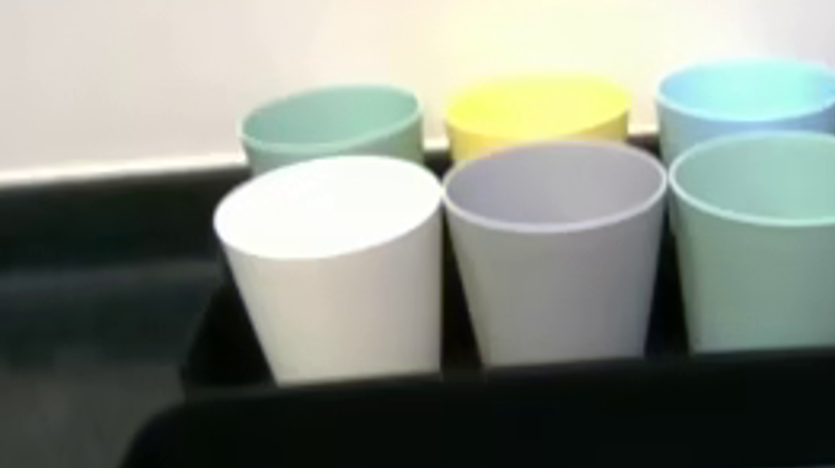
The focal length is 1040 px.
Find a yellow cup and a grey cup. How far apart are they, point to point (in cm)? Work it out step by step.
Yellow cup: at (546, 106), depth ≈ 43.6 cm
Grey cup: at (537, 234), depth ≈ 31.8 cm
Difference in the image plane ≈ 7.1 cm
Depth difference = 43.6 - 31.8 = 11.8 cm
Straight-line distance = √(difference in the image plane² + depth difference²) = √(7.1² + 11.8²) = 13.8 cm
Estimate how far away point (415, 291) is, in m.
0.34
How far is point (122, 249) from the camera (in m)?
0.49
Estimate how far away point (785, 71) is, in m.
0.43
